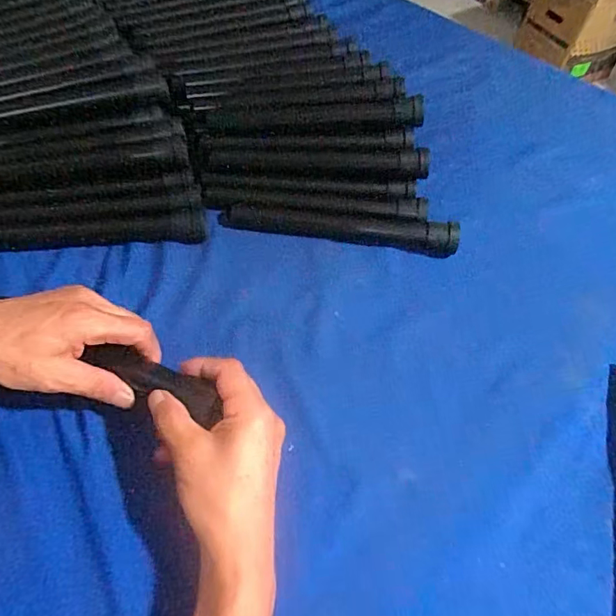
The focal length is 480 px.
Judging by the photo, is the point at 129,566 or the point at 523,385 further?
the point at 523,385

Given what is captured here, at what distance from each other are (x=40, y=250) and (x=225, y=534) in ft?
1.159

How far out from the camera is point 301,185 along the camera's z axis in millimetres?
539

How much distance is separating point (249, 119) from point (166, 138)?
0.096m

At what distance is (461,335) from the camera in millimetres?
454

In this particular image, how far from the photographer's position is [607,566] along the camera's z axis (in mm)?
351

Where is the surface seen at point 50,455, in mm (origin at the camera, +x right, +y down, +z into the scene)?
(-203, 116, 400)

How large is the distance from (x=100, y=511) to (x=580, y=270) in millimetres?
508

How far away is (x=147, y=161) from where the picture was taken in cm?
52.8

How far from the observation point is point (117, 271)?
0.494m

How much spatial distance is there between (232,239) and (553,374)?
344 mm

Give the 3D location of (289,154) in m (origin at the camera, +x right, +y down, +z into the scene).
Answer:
(-0.020, -0.178, 0.543)

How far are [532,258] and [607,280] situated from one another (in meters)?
0.081

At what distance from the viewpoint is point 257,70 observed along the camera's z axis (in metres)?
0.585

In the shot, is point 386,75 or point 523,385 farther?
point 386,75

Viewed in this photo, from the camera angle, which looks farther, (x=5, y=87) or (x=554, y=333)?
(x=5, y=87)

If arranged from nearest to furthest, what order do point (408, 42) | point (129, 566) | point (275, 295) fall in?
point (129, 566) → point (275, 295) → point (408, 42)

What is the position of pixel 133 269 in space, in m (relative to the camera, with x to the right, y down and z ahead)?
(-0.175, -0.040, 0.494)

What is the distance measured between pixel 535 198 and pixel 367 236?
0.221 metres

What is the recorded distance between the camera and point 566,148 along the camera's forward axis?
1.966 ft

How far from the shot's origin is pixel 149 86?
0.539 meters

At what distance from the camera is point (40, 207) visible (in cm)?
51.0

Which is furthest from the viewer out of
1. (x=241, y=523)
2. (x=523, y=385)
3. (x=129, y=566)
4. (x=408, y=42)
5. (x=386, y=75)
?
(x=408, y=42)
